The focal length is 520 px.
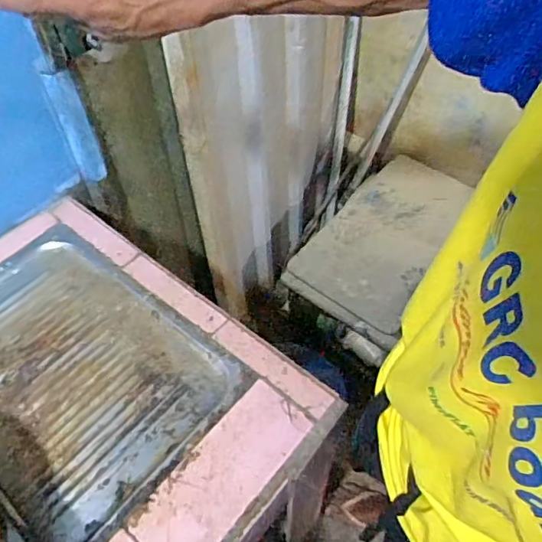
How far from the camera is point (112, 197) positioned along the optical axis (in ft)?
3.318

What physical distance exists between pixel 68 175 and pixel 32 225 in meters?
0.107

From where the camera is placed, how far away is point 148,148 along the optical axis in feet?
3.443

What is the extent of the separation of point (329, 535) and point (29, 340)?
0.934 m

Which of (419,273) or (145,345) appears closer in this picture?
(145,345)

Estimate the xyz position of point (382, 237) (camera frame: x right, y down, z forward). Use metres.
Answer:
(0.298, -0.089, 1.394)

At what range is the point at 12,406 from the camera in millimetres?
715

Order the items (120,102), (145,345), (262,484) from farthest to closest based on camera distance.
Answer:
(120,102) → (145,345) → (262,484)

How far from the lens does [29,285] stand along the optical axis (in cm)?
83.7

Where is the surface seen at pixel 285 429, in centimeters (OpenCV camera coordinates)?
(1.9, 20.8, 68.3)

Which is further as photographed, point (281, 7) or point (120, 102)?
point (120, 102)

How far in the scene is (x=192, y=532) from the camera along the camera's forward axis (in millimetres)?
612

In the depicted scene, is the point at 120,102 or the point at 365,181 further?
the point at 365,181

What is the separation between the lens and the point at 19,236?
898mm

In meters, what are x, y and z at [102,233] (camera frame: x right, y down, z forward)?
(-0.289, -0.064, 0.894)

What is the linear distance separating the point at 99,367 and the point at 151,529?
241 millimetres

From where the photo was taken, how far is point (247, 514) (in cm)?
62.8

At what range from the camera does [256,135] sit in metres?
1.273

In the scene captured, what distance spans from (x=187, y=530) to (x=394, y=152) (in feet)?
4.034

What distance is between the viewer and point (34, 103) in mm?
807

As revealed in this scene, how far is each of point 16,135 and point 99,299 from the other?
291mm

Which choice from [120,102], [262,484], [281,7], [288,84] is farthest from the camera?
[288,84]

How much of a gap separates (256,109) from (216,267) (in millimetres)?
413
